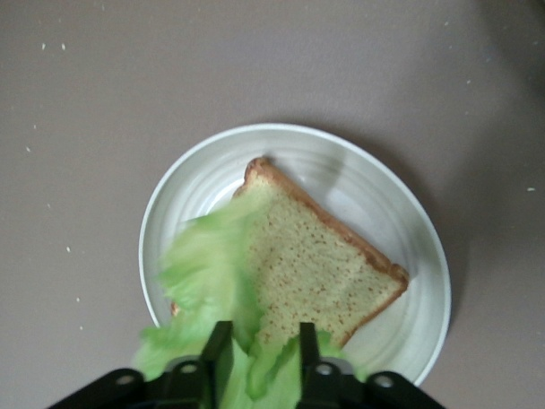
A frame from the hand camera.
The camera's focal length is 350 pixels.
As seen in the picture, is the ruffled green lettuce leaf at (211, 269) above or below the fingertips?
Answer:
above
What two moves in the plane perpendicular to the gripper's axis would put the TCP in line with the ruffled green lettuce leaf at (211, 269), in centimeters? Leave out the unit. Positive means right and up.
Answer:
(-3.1, 2.8)
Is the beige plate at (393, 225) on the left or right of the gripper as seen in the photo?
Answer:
right
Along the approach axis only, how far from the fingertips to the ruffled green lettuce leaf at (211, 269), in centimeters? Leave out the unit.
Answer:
2.9
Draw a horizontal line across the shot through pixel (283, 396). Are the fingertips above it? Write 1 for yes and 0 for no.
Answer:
1
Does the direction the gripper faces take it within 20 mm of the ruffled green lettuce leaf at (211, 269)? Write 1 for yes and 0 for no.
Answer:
0
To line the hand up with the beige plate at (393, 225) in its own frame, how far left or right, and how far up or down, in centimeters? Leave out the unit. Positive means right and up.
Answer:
(7.1, 5.0)
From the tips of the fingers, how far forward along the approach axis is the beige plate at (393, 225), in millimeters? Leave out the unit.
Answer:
41
